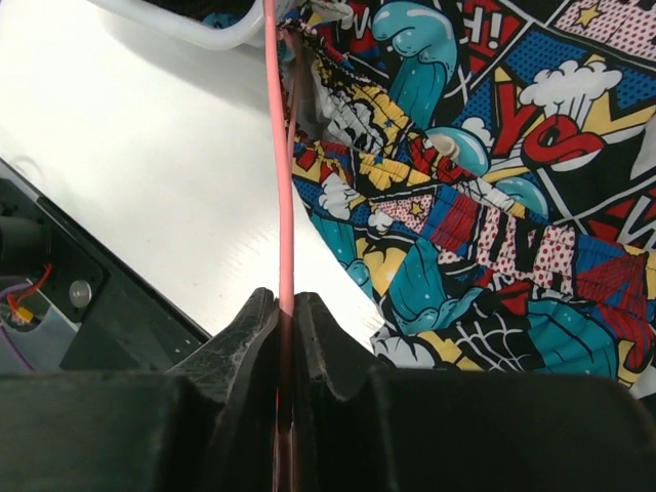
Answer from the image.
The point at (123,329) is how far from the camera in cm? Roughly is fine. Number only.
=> 43
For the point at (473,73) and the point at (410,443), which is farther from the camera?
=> point at (473,73)
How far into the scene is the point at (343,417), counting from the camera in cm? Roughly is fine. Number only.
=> 5
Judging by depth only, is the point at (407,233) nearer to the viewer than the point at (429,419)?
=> no
